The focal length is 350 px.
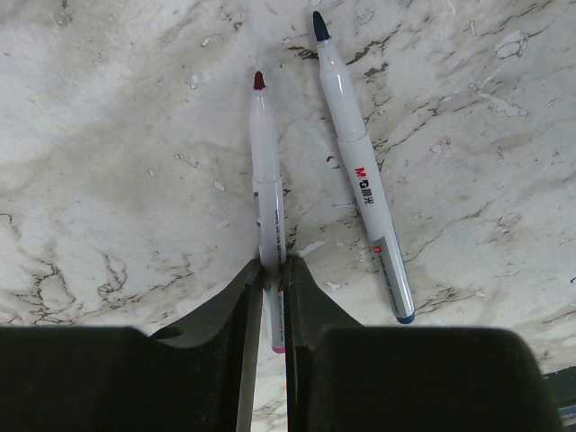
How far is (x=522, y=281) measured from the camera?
16.4 centimetres

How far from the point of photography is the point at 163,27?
0.09m

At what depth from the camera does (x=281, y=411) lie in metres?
0.24

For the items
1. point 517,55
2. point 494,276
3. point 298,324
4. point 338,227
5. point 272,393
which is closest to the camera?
point 298,324

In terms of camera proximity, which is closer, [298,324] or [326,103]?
[298,324]

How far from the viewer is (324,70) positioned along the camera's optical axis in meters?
0.10

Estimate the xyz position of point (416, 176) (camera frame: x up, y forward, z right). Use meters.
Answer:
(0.016, 0.126, 0.045)

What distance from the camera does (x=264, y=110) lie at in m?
0.11

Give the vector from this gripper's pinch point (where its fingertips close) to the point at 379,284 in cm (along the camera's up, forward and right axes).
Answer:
(-1.1, 1.2, 4.7)

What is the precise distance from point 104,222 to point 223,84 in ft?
0.23

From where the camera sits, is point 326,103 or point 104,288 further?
point 104,288

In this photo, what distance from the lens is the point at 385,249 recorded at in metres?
0.13

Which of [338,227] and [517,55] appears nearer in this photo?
[517,55]

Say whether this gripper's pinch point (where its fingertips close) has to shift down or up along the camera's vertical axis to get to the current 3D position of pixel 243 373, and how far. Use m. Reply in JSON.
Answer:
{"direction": "down", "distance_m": 0.019}

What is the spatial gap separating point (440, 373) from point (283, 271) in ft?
0.37

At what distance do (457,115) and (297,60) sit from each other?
54mm

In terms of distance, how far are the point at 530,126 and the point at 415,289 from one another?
0.271 ft

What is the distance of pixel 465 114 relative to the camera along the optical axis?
11.2cm

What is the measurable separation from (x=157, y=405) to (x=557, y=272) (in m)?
0.18

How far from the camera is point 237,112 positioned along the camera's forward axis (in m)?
0.11

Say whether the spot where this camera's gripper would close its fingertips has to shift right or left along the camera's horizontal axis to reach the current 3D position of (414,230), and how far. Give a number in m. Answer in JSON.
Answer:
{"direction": "right", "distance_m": 0.057}

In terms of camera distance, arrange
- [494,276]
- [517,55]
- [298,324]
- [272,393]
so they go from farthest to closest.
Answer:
[272,393] > [494,276] > [517,55] > [298,324]

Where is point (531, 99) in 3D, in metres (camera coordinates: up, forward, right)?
(0.038, 0.110, 0.076)

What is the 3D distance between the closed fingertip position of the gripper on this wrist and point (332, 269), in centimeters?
2.6

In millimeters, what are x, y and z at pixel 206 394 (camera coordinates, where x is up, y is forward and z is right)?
(-28, 57, -14)

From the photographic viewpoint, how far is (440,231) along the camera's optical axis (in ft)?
0.47
